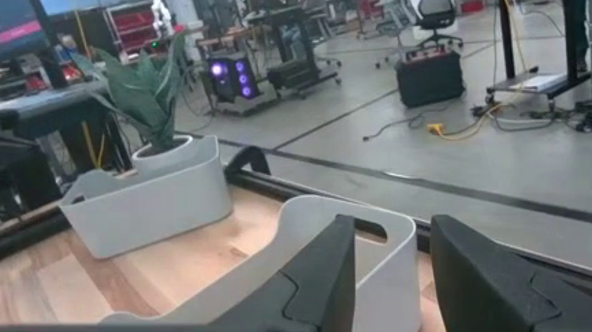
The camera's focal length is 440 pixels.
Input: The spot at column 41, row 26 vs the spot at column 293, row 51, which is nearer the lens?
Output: spot at column 41, row 26
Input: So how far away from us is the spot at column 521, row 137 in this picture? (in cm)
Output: 258
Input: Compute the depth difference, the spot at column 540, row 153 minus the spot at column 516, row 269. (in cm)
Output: 226
